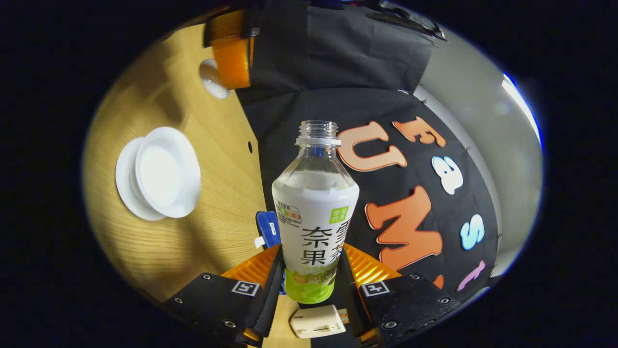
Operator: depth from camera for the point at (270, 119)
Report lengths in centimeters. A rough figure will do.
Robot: 82 cm
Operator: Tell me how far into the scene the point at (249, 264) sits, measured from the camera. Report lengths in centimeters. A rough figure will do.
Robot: 10 cm
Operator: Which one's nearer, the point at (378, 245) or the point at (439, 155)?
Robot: the point at (378, 245)
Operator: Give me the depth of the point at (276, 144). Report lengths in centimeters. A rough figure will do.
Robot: 74 cm
